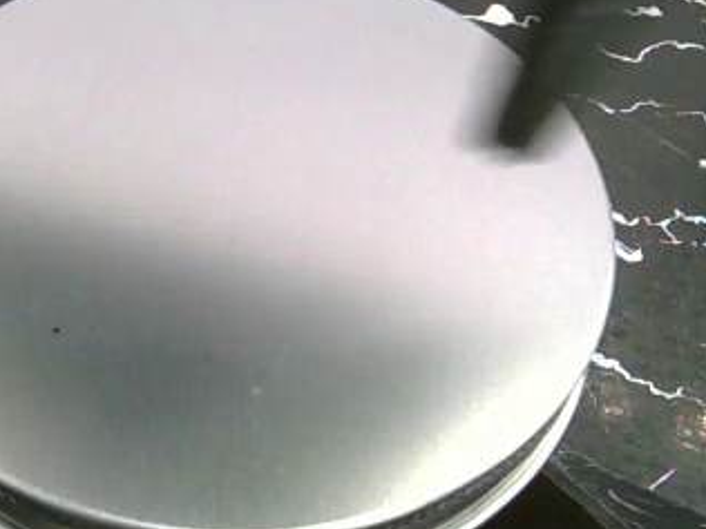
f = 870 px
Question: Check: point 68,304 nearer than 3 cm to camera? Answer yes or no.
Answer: No

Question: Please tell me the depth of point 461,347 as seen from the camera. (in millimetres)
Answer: 86 mm

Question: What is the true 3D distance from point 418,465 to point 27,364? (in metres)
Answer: 0.037 m

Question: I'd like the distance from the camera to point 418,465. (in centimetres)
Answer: 7.8 cm

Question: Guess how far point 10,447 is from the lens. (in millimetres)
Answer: 74 mm

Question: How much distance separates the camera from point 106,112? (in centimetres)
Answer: 9.6 cm

